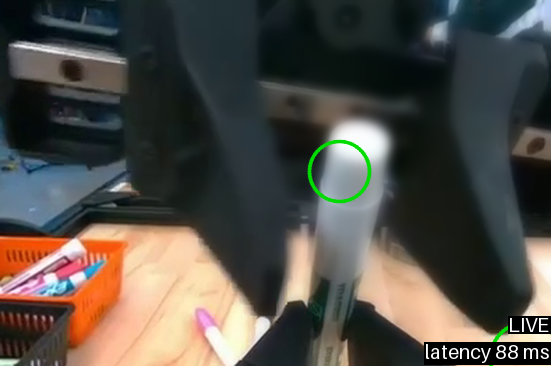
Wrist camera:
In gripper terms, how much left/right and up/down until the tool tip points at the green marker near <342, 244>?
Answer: 0.0 centimetres to the right, 2.6 centimetres up
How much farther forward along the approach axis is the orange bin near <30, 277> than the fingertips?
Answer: approximately 28.9 centimetres
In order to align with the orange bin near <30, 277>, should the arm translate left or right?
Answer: left
